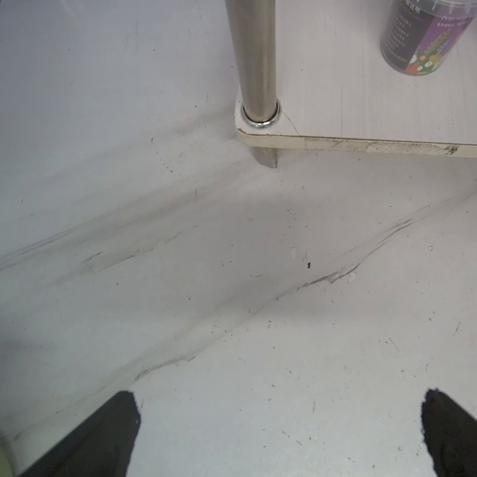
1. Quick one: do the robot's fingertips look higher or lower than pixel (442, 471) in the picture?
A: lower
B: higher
B
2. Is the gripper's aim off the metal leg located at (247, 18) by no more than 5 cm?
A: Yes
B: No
B
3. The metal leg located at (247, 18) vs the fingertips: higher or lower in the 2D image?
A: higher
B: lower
A
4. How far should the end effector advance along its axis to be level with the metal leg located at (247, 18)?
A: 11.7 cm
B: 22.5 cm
A
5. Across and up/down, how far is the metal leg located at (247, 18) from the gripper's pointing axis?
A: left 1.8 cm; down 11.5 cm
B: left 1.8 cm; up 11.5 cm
B
